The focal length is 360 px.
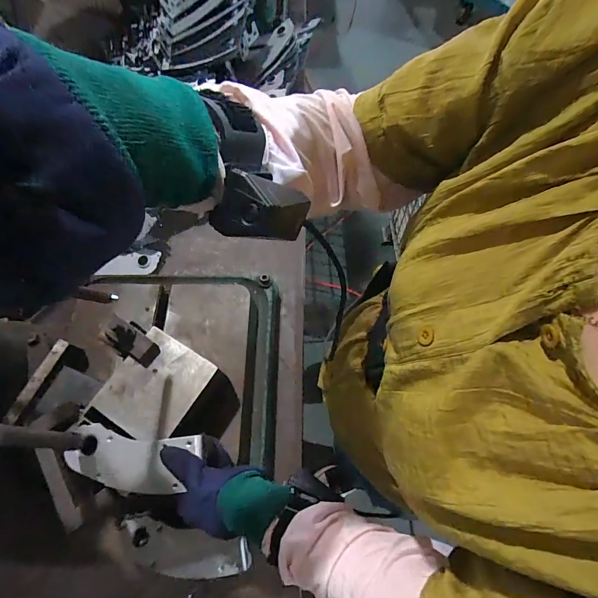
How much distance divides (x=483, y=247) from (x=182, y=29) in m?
0.811

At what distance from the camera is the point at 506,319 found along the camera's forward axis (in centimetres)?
19.8

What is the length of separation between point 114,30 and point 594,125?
140.5 centimetres

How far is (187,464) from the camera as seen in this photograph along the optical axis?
42.2 centimetres

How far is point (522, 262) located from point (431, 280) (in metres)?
0.058

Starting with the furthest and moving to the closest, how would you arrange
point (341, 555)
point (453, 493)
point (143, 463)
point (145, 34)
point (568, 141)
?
point (145, 34)
point (143, 463)
point (341, 555)
point (453, 493)
point (568, 141)

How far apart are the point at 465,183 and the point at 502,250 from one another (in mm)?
60

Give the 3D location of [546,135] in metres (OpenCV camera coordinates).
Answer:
(0.140, -0.093, 0.206)

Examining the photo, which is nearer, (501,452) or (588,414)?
(588,414)

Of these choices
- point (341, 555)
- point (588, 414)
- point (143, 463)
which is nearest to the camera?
point (588, 414)

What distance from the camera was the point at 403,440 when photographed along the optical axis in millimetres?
260

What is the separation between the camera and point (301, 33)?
85.5 cm

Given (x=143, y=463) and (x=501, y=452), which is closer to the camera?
(x=501, y=452)

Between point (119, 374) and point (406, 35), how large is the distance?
2.658 metres

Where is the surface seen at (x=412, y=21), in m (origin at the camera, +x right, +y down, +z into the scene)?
(0.701, -1.709, 2.235)

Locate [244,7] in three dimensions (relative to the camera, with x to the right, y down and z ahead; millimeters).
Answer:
(-113, -600, 745)

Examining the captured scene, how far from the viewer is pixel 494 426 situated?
8.01 inches

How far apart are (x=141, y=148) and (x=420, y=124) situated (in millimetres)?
194

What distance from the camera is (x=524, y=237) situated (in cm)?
20.9

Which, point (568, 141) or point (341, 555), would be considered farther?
point (341, 555)

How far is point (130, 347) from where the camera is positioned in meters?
0.494

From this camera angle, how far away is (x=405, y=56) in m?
2.365

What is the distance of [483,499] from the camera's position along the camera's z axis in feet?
0.663
